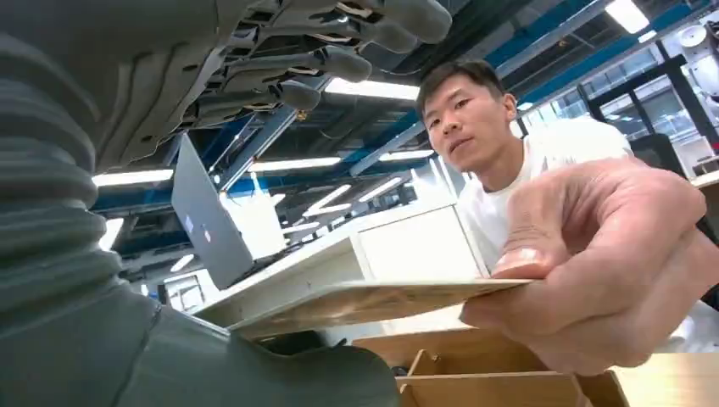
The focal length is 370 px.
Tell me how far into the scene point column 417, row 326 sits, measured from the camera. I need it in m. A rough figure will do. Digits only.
0.40
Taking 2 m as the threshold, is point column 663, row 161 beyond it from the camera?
no
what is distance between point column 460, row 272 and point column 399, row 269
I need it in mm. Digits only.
98
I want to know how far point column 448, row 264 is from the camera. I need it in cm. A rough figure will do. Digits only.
44
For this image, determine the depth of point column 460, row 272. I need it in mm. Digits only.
454
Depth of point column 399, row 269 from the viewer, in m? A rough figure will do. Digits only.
0.40
